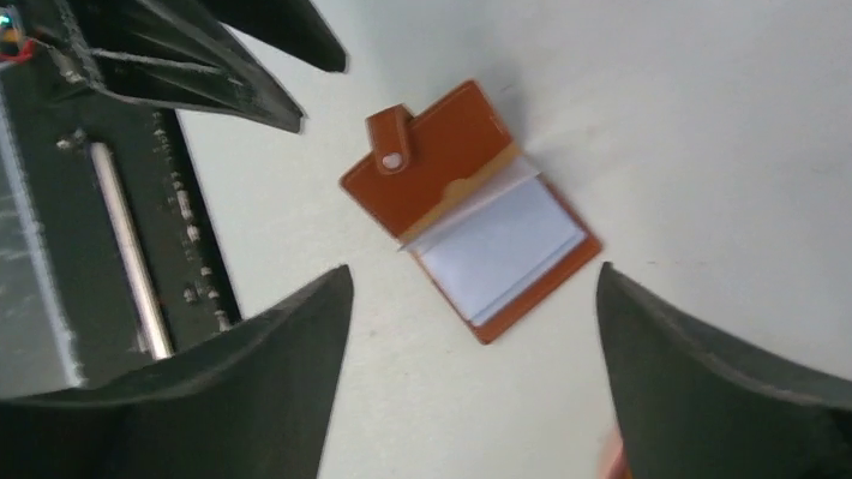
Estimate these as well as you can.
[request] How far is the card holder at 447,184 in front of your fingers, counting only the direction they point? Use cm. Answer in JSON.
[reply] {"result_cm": 14.3}
